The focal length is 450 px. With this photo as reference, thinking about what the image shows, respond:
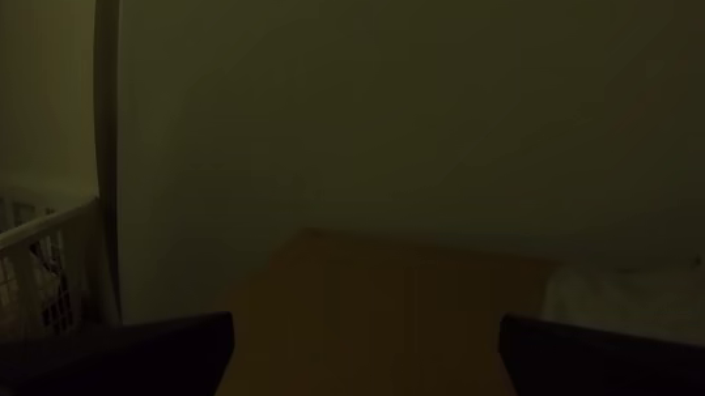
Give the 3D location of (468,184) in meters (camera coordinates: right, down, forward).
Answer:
(0.150, -0.017, 0.573)

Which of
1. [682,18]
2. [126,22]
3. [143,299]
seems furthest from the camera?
[143,299]

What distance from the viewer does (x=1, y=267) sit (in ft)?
1.873

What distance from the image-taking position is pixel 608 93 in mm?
493

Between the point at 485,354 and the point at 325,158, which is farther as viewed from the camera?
the point at 325,158

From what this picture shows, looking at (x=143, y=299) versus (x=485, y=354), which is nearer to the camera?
(x=485, y=354)

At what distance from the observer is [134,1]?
638 millimetres

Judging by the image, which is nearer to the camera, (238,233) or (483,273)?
(483,273)

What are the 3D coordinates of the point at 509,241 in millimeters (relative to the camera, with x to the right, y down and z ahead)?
(208, 57, 576)

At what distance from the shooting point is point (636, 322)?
35.5cm

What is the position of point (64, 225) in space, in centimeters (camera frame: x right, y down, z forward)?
(-51.4, 4.6, 68.9)

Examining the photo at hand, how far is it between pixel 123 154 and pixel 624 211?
30.90 inches

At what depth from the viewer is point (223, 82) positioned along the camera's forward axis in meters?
0.628

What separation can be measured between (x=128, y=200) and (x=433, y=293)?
0.569 m

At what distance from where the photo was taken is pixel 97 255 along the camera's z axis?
0.795 m

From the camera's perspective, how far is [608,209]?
52.8 centimetres

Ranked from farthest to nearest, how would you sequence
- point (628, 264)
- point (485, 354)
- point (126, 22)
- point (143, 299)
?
point (143, 299), point (126, 22), point (628, 264), point (485, 354)

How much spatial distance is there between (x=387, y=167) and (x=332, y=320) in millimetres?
272

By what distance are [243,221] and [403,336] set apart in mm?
389

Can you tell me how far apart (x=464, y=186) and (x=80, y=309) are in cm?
73.7

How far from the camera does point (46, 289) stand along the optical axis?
0.648 m

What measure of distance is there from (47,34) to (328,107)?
63.7 cm

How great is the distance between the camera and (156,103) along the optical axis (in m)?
0.668
